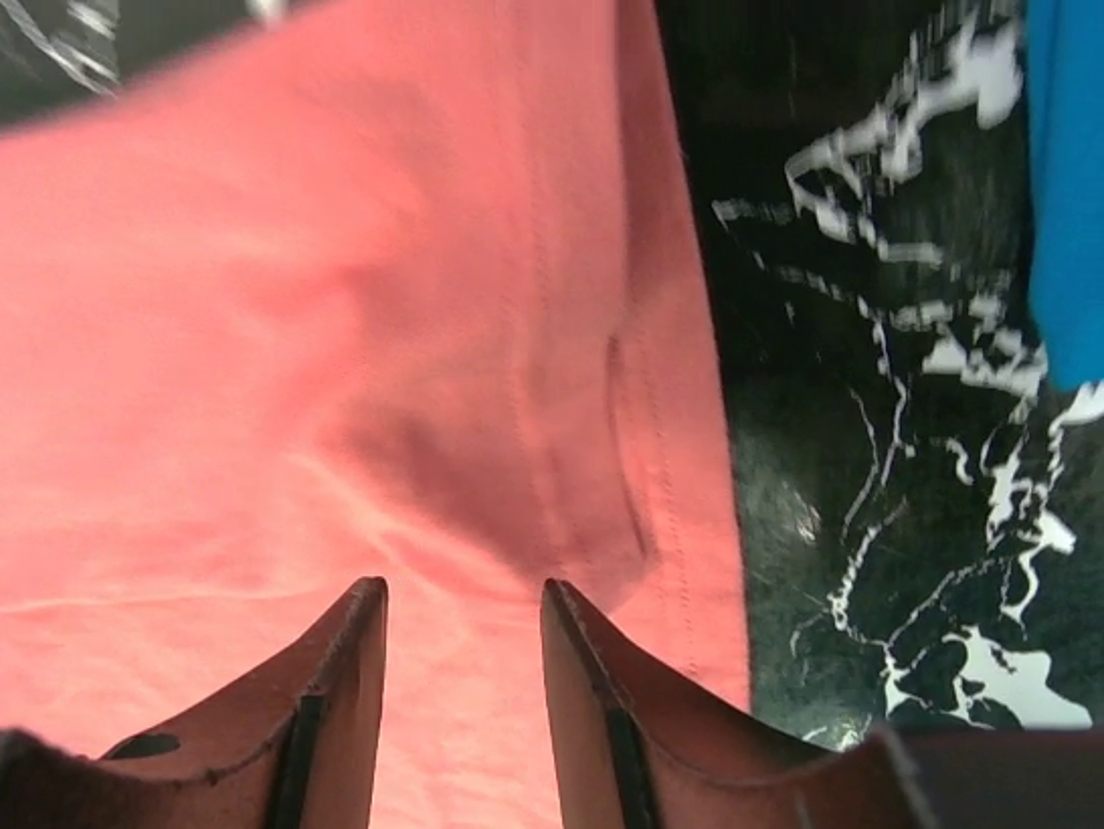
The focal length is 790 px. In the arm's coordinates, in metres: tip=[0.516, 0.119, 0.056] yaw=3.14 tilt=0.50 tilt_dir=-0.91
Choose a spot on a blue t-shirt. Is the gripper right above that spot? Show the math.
Blue t-shirt: at (1070, 182)
Where the gripper would land: (524, 493)
Offset right in the picture ≈ 0.087 m
Offset up in the picture ≈ 0.072 m
Picture right, in the arm's axes = (cos(yaw), sin(yaw)) = (cos(3.14), sin(3.14)) = (-1.000, 0.002)
Picture up, in the arm's axes = (-sin(yaw), cos(yaw)) = (-0.002, -1.000)
Move = offset right * picture right + offset up * picture up = 0.087 * (-1.000, 0.002) + 0.072 * (-0.002, -1.000) = (-0.087, -0.072) m
Target = tip + move = (0.516, 0.119) + (-0.087, -0.072) = (0.429, 0.047) m
Length of the move = sqrt((-0.087)^2 + (-0.072)^2) = 0.113 m
Lined up (within 0.02 m)? 0.113 >= 0.02, so no
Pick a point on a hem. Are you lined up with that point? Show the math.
Hem: at (690, 516)
Where the gripper would land: (524, 493)
Offset right in the picture ≈ 0.038 m
Offset up in the picture ≈ 0.000 m
Picture right, in the arm's axes = (cos(yaw), sin(yaw)) = (cos(3.14), sin(3.14)) = (-1.000, 0.002)
Picture up, in the arm's axes = (-sin(yaw), cos(yaw)) = (-0.002, -1.000)
Move = offset right * picture right + offset up * picture up = 0.038 * (-1.000, 0.002) + 0.000 * (-0.002, -1.000) = (-0.038, 0.000) m
Target = tip + move = (0.516, 0.119) + (-0.038, 0.000) = (0.478, 0.119) m
Length of the move = sqrt((-0.038)^2 + 0.000^2) = 0.038 m
Lined up (within 0.02 m)? 0.038 >= 0.02, so no
